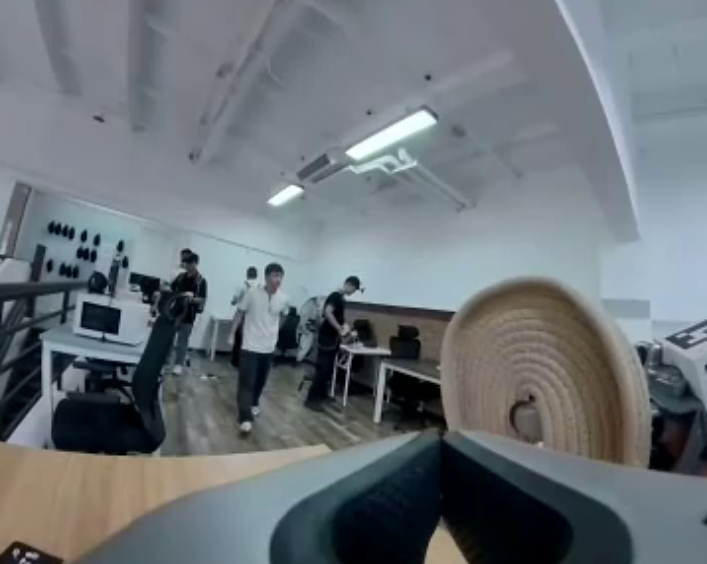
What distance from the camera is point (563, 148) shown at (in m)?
2.379

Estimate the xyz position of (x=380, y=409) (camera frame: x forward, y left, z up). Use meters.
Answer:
(3.381, -0.270, -1.511)

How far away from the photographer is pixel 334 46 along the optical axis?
2376 mm

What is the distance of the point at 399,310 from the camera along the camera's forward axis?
14.149ft

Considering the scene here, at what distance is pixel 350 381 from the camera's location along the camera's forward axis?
4.883 m

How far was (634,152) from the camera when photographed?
5.764ft

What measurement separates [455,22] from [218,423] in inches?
155.36

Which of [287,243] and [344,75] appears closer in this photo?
[344,75]

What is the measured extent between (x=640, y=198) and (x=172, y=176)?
678.1cm

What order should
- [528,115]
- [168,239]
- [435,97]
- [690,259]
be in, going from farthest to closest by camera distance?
[168,239]
[435,97]
[528,115]
[690,259]

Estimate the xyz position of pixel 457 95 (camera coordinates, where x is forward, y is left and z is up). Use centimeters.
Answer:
(241.2, -88.1, 177.0)

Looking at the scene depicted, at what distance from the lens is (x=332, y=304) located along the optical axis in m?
3.687

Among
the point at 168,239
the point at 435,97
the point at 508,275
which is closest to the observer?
the point at 435,97

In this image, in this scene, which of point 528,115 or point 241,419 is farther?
point 241,419

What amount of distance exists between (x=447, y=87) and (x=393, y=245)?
8.272 feet

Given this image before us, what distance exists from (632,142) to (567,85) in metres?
1.770

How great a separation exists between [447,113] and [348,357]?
304.5cm

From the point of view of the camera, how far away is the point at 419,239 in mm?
4138

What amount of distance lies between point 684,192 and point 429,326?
3.218 meters

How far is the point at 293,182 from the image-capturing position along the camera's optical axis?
431.0cm

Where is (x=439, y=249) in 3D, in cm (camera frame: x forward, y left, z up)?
(381.4, -112.0, 44.2)

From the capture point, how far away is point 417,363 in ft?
10.832

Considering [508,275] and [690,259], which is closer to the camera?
[690,259]
